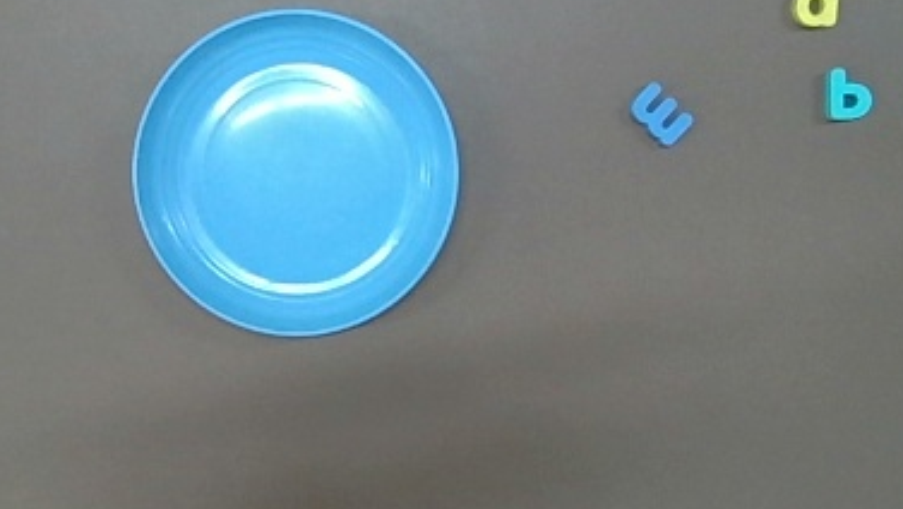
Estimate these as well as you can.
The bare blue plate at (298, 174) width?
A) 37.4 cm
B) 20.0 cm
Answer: B
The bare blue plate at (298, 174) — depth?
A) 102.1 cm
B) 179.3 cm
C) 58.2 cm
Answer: C
